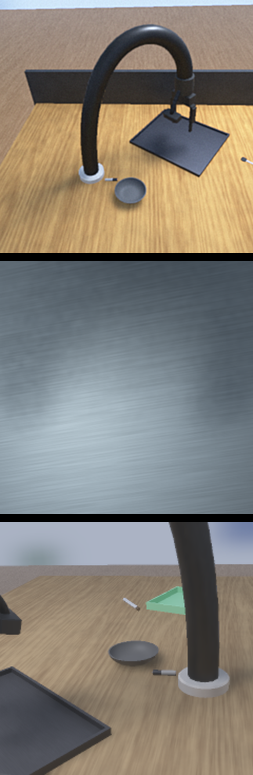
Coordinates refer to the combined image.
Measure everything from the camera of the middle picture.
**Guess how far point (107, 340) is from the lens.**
146mm.

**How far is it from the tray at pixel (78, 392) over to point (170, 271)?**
63mm.

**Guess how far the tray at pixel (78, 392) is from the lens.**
151mm.

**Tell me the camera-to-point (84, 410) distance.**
153mm.

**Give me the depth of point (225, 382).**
156mm.

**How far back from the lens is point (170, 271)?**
142mm.

